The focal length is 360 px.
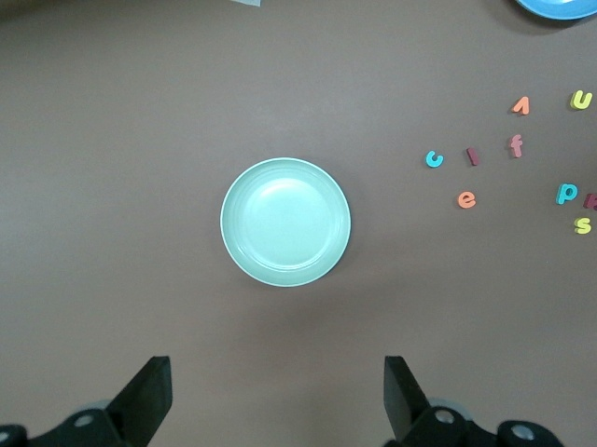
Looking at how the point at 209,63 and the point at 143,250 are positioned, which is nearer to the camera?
the point at 209,63

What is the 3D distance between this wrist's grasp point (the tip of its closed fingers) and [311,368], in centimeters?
47.3

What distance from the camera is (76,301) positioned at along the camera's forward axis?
1.986 ft

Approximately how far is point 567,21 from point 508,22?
0.267 ft

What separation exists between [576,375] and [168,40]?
0.84 metres

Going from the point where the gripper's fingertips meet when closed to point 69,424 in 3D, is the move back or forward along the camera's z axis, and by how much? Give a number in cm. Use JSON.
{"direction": "back", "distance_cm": 6.2}

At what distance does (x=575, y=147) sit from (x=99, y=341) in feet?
2.70

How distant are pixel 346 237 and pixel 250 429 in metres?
0.38

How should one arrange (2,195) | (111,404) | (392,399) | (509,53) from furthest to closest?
(2,195) → (509,53) → (392,399) → (111,404)

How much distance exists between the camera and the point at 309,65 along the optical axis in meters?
0.54

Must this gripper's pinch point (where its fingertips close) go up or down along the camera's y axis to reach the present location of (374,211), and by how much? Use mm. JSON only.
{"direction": "up", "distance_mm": 87}

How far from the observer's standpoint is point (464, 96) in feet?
1.76

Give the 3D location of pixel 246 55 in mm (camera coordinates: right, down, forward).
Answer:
(-82, -260, 542)

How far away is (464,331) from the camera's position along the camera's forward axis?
0.58 meters

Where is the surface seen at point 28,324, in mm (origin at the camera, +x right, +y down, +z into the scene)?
(-469, 167, 615)

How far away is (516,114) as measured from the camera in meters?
0.54

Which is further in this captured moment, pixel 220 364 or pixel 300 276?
pixel 220 364

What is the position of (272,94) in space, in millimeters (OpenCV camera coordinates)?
(-43, -202, 547)

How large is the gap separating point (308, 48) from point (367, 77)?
0.10 m

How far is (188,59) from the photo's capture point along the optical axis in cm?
54.6

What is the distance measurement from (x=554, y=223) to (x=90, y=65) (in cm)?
75.9

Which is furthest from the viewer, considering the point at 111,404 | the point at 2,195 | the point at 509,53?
the point at 2,195

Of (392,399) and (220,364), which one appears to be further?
(220,364)

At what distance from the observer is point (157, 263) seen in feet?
1.94

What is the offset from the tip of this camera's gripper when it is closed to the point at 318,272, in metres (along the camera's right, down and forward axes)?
(0.037, 0.007, 0.394)

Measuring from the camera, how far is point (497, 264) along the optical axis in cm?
56.7

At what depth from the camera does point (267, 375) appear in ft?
2.00
